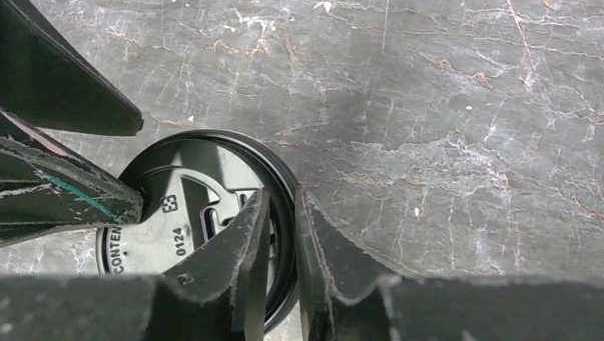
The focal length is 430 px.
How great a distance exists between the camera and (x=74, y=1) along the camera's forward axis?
35.5 cm

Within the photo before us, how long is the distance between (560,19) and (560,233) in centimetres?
13.6

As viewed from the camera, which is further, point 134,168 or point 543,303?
point 134,168

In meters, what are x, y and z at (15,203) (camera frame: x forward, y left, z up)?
(0.138, 0.094, -0.011)

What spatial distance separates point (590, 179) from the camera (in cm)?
25.6

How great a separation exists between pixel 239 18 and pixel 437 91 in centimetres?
15.4

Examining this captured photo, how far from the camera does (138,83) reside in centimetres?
32.6

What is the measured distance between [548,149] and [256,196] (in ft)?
0.679

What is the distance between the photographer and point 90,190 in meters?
0.145

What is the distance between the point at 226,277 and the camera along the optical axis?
7.7 cm

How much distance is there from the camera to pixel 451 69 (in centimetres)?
28.4

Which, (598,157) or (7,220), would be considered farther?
(598,157)

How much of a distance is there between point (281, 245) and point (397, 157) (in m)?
0.140

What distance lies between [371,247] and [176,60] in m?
0.198

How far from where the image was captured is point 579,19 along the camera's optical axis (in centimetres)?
27.5

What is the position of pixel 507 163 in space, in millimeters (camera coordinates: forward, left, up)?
(266, -124, 5)

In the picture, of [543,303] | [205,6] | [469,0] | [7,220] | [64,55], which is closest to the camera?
[543,303]

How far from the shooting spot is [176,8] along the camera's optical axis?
0.334 metres

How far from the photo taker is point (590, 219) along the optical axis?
25.2 cm

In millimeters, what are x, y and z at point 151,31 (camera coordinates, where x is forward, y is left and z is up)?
(334, 120, 111)

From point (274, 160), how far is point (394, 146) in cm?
13.1

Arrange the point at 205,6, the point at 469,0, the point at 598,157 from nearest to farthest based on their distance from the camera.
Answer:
the point at 598,157, the point at 469,0, the point at 205,6

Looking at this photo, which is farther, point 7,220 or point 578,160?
point 578,160
